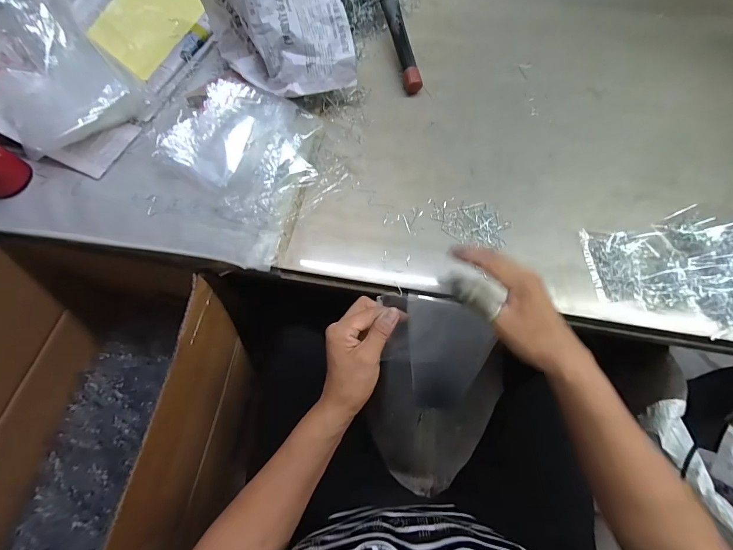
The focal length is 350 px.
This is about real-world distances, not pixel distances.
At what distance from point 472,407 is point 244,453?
69.0 centimetres

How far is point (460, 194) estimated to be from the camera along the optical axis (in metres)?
0.476

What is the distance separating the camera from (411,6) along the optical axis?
0.641 metres

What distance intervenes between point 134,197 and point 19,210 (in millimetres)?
178

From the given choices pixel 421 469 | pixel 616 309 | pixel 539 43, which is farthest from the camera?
pixel 421 469

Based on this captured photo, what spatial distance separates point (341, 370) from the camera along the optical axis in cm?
33.9

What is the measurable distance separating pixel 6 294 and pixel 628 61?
1.056 m

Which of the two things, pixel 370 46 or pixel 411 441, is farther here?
pixel 411 441

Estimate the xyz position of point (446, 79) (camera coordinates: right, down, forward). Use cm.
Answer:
(13.2, -32.1, 55.7)

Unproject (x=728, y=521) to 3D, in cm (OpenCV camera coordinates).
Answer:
(43.3, 29.4, 41.4)

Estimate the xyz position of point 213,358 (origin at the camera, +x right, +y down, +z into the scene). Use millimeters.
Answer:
(-223, 122, 515)

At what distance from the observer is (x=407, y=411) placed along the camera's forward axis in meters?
1.021

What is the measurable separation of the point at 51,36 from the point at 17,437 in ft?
2.117

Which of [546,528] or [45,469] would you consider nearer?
[546,528]

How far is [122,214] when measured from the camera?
0.502m

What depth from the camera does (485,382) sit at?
1.020 metres

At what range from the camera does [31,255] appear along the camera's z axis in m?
0.573

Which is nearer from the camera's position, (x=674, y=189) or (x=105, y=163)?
(x=674, y=189)

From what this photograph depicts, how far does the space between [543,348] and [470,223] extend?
0.667 ft

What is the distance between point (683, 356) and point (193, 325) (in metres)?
0.787

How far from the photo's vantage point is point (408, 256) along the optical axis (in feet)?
1.469

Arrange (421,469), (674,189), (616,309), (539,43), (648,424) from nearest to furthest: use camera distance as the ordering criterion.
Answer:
(616,309)
(674,189)
(648,424)
(539,43)
(421,469)

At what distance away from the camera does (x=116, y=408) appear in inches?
25.54
